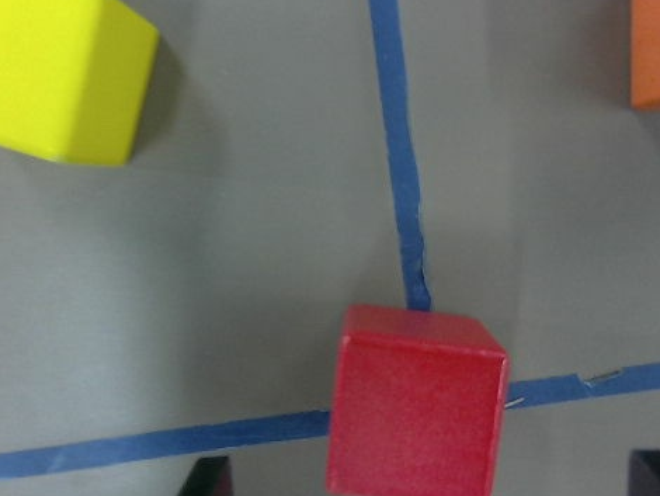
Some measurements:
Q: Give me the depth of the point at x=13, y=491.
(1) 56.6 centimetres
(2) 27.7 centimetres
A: (2) 27.7 centimetres
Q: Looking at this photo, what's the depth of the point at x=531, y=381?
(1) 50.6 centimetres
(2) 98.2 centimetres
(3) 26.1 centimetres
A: (3) 26.1 centimetres
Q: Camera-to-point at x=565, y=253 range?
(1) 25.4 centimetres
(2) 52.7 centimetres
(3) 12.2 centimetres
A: (1) 25.4 centimetres
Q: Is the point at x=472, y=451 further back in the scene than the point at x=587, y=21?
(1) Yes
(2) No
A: (2) No
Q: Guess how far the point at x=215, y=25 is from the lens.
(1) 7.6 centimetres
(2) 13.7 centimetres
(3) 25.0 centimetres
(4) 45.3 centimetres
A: (3) 25.0 centimetres
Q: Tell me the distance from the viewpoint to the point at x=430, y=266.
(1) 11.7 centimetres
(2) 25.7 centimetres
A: (2) 25.7 centimetres
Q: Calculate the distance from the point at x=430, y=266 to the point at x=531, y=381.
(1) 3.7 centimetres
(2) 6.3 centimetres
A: (2) 6.3 centimetres
